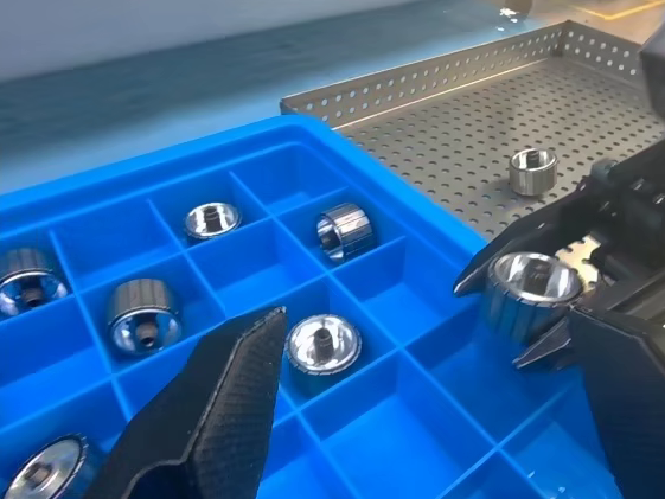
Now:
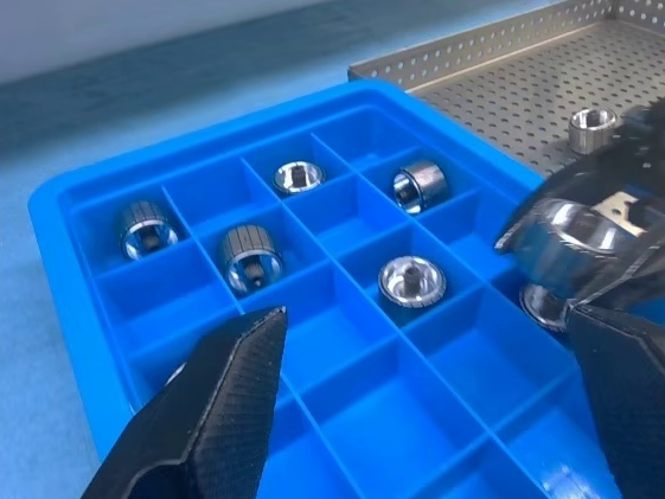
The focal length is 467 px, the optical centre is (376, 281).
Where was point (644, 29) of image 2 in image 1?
[588, 66]
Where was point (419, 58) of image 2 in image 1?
[358, 91]
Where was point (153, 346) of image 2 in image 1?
[0, 433]
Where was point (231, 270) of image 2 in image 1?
[121, 329]
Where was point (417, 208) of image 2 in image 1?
[341, 254]
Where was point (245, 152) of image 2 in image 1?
[153, 192]
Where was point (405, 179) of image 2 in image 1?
[328, 225]
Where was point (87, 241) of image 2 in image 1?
out of view
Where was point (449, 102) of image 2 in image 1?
[390, 137]
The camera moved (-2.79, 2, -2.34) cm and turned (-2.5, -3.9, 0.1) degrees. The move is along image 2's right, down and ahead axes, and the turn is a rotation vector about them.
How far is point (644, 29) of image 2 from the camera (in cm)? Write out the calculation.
Same point in image 1: (588, 66)
Lens distortion: too large to triangulate
Estimated depth ~ 54.7 cm
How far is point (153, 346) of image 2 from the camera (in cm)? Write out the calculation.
Same point in image 1: (0, 433)
Lens distortion: too large to triangulate
Estimated depth ~ 20.2 cm
